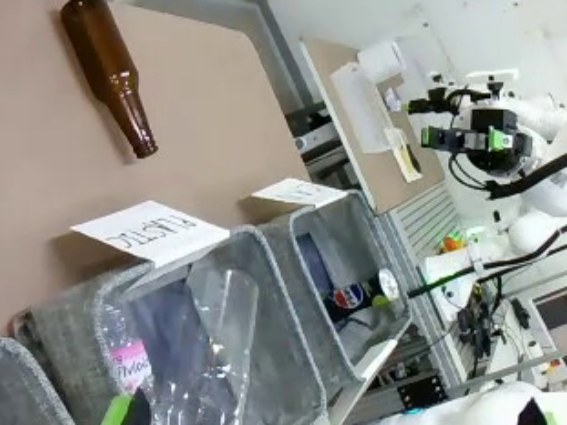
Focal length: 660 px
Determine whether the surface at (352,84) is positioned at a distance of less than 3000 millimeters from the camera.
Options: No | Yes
Yes
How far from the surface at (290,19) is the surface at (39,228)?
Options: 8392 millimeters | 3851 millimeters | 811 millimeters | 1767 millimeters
3851 millimeters
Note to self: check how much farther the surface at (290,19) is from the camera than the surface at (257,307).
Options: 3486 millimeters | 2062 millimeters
3486 millimeters
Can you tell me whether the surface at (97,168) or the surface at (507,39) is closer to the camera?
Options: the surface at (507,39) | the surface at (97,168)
the surface at (97,168)
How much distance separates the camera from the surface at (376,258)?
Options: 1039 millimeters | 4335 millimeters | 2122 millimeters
1039 millimeters
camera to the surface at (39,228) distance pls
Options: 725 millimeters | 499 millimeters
499 millimeters
